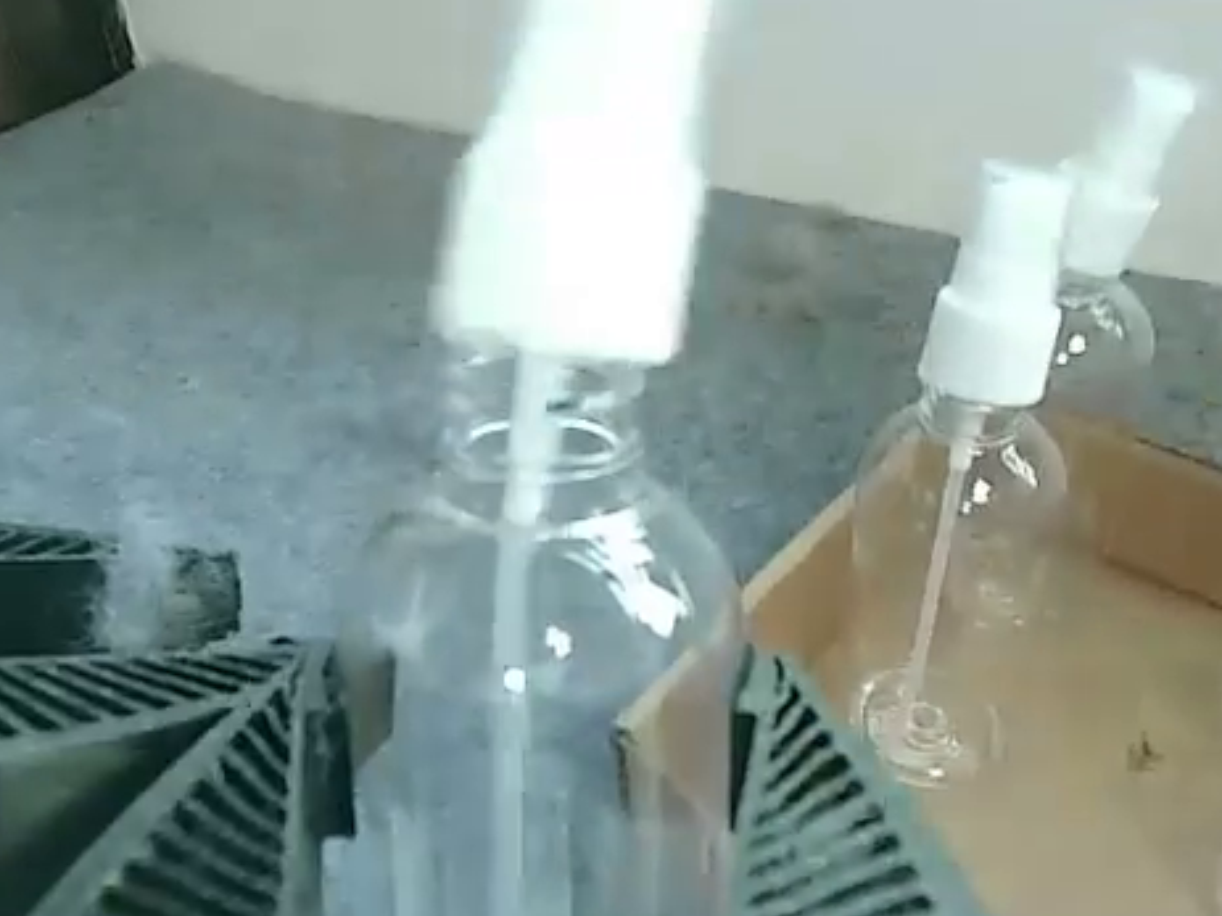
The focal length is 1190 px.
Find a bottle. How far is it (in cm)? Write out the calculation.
Location: (959, 494)
Opposite edges: (859, 473), (1065, 476)
Span in pixels = √((1065 - 859)² + (476 - 473)²) = 206 px
True span ≈ 4.1 cm
Distance = focal length · true span / span in pixels = 1190 · 4.1 / 206 = 23.7 cm
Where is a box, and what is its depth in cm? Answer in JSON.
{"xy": [1088, 843], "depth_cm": 26.6}
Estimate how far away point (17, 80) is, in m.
0.666
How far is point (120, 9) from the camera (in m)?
0.685
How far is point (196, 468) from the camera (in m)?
0.403
